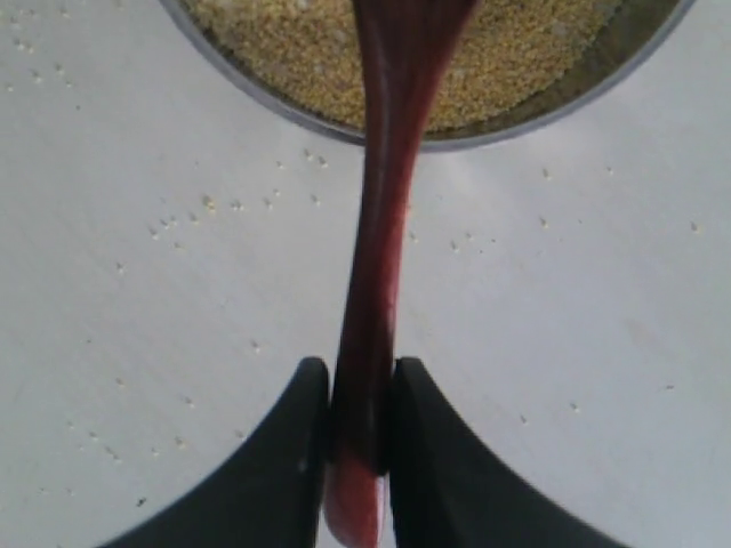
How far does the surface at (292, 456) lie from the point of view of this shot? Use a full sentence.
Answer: The surface at (292, 456) appears at a camera distance of 7.9 centimetres.
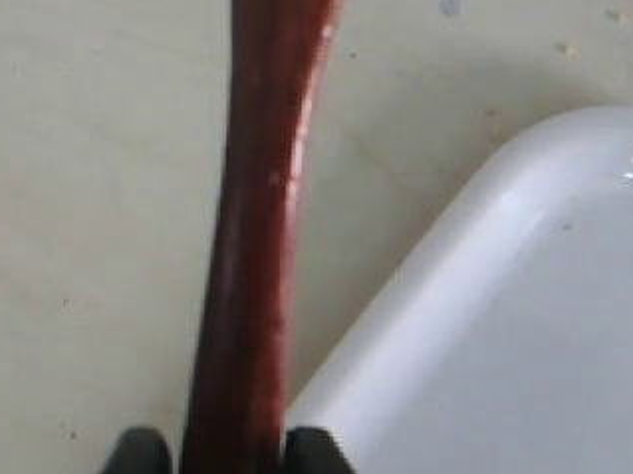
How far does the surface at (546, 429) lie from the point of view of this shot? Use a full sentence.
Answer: The surface at (546, 429) appears at a camera distance of 21.3 centimetres.
